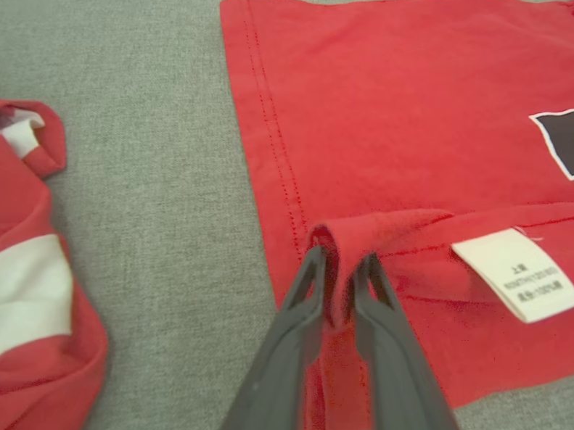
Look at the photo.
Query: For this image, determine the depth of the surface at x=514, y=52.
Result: About 7.3 inches
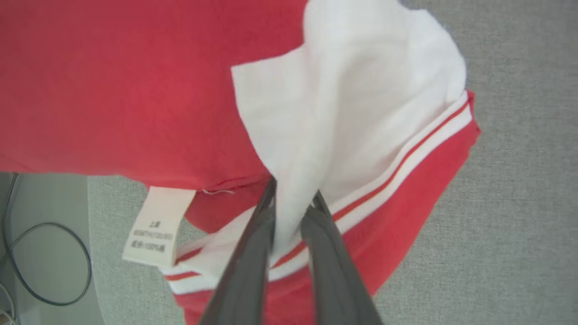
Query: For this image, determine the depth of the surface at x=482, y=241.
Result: About 5.1 inches
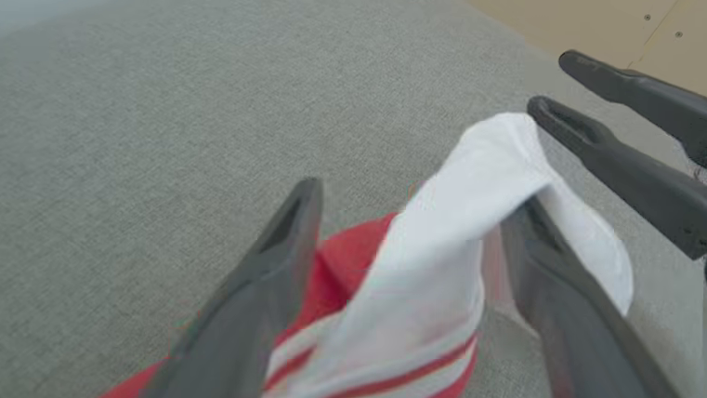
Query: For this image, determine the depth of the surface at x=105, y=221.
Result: About 8.4 inches
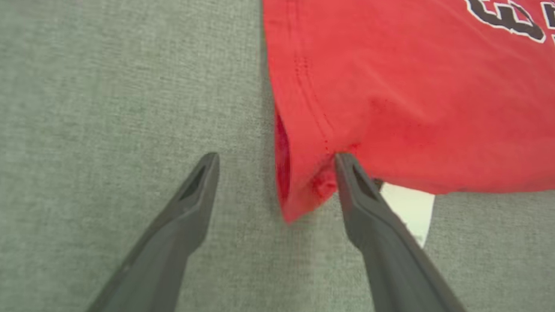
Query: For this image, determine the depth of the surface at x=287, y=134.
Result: About 4.2 inches
